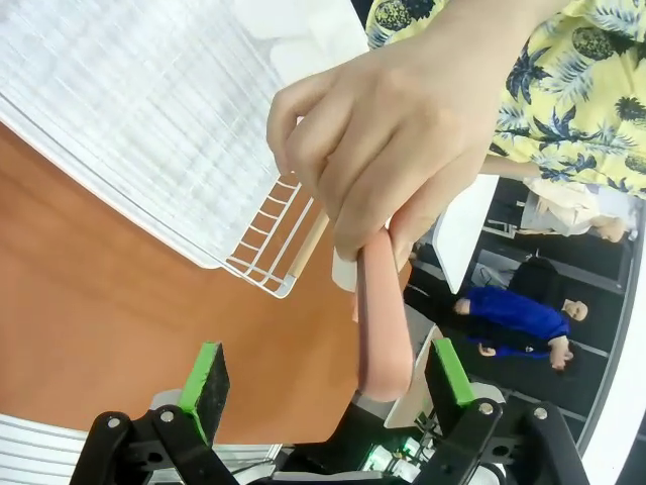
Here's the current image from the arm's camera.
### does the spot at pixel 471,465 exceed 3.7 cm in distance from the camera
yes

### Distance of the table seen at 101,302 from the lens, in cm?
approx. 36.3 cm

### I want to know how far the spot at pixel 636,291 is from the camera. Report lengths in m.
approx. 3.329 m

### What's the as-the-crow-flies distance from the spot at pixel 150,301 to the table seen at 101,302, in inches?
approx. 2.7 in

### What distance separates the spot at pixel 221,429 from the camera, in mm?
approx. 592 mm

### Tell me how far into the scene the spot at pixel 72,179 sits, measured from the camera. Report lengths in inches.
approx. 11.9 in

